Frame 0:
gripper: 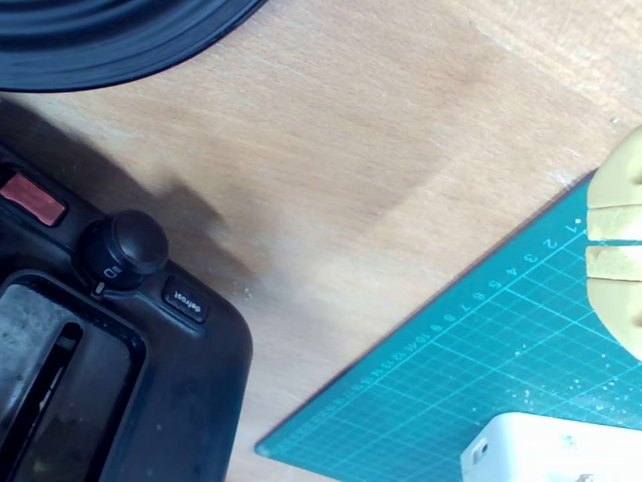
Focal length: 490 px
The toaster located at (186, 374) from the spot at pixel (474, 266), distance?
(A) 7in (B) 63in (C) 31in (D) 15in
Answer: A
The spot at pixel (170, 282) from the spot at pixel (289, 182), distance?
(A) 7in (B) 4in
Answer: B
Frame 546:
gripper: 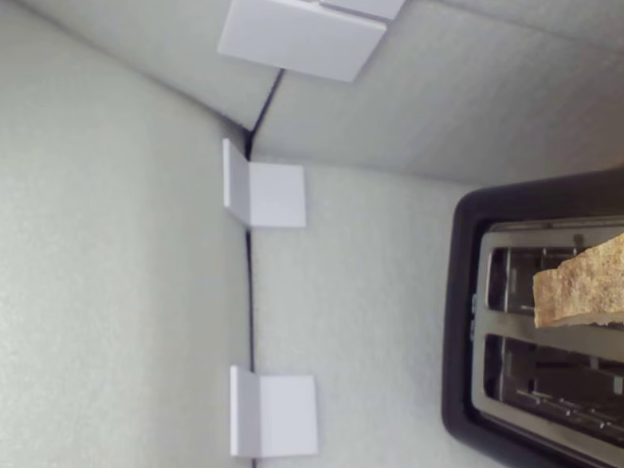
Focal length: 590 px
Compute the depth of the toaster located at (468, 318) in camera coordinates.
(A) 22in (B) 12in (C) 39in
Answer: A
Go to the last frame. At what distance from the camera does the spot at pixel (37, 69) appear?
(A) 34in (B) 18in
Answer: B
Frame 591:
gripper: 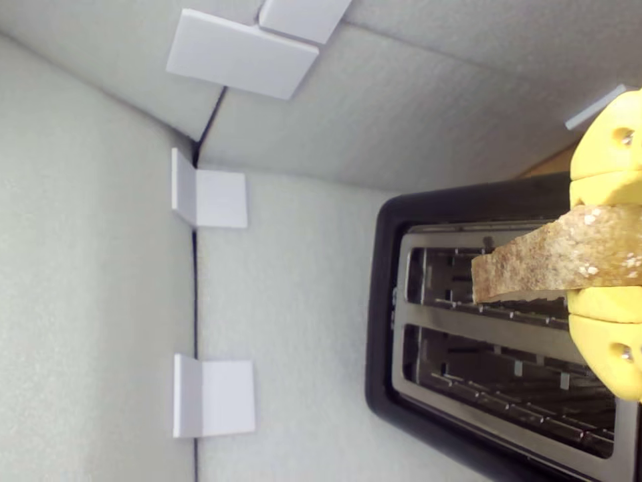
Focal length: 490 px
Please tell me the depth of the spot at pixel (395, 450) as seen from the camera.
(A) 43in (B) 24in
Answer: B
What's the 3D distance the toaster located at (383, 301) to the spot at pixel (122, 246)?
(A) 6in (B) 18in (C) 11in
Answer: C
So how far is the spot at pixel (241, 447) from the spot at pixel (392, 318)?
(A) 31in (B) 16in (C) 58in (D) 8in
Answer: D
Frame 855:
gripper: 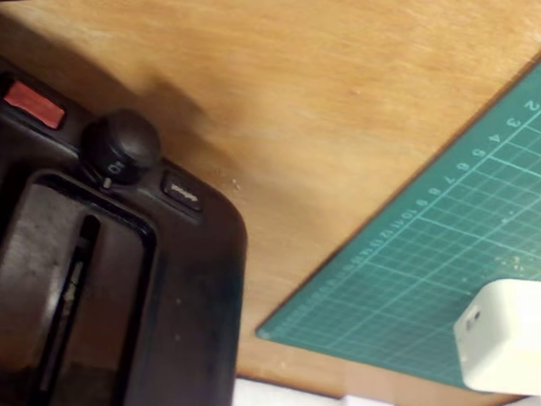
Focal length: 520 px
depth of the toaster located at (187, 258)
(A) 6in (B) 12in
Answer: B
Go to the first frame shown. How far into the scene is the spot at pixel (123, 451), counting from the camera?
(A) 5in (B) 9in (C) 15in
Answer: B
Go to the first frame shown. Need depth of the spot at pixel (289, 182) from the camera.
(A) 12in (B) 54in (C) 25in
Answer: A
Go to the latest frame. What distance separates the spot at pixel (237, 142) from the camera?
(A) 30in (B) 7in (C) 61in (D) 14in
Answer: D
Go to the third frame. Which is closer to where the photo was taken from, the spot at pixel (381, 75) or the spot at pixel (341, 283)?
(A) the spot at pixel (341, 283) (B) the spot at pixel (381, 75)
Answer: B
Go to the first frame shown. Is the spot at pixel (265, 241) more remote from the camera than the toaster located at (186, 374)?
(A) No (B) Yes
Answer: B
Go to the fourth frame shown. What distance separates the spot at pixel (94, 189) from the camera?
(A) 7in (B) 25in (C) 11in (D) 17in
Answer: C
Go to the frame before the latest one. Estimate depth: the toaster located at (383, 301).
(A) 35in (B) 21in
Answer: B
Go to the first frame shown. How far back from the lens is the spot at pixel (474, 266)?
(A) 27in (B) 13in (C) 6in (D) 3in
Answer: B
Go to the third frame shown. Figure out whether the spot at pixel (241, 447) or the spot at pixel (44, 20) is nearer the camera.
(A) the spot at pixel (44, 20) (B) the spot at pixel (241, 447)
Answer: A
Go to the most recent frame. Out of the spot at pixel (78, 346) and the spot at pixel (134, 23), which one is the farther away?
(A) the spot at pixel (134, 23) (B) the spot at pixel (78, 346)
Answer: A
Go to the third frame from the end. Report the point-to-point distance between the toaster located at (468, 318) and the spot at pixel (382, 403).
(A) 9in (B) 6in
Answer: B
